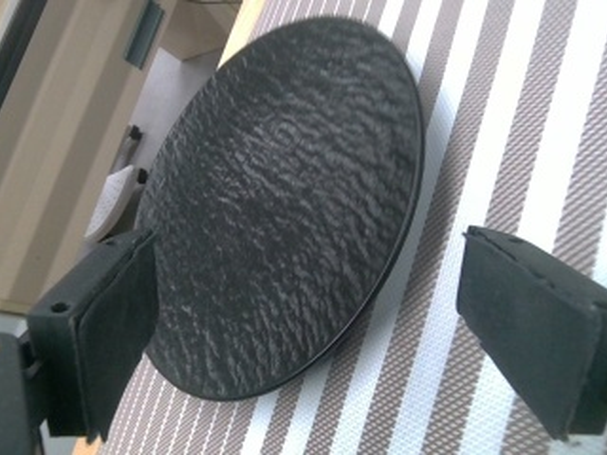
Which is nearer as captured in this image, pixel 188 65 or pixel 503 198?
pixel 503 198

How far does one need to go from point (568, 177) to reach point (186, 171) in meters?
0.21

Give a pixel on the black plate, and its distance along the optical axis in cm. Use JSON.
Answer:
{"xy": [287, 200], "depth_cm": 21.3}

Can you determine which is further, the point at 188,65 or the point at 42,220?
the point at 188,65

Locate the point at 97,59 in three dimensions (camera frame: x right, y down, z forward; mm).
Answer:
(-598, -489, 1140)

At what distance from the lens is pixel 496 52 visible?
0.17 m

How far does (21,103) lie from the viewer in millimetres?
1013

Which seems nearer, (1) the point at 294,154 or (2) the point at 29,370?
(2) the point at 29,370

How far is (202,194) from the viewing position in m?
0.26

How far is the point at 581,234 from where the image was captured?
13.6 cm

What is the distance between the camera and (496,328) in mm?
87

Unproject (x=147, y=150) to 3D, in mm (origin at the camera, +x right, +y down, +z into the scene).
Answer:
(-704, -346, 1791)

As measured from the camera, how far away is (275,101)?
240 millimetres

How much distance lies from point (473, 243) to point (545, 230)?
65mm

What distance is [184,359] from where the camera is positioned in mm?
207

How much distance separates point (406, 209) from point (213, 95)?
0.567ft

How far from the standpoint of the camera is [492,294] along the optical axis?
8.8 centimetres

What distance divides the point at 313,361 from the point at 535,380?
9.2 centimetres
